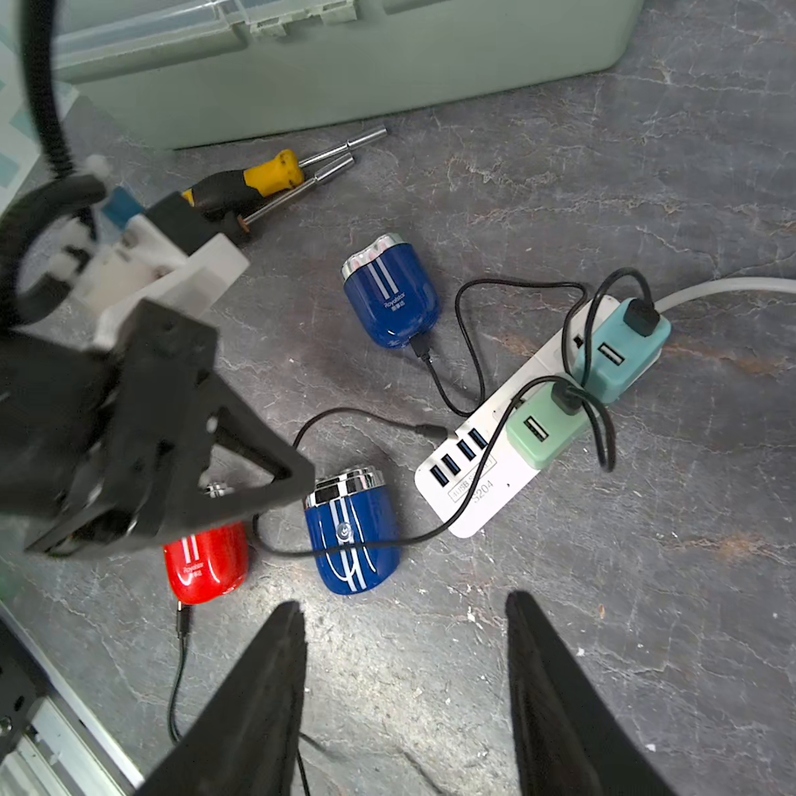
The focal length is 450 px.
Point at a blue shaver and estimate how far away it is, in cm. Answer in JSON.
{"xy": [391, 294], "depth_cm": 30.0}
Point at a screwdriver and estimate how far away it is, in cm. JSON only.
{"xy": [227, 192], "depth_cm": 35.7}
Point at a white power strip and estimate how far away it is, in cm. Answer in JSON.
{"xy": [511, 473], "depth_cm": 26.0}
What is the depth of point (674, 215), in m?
0.297
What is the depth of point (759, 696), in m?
0.237
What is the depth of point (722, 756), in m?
0.236
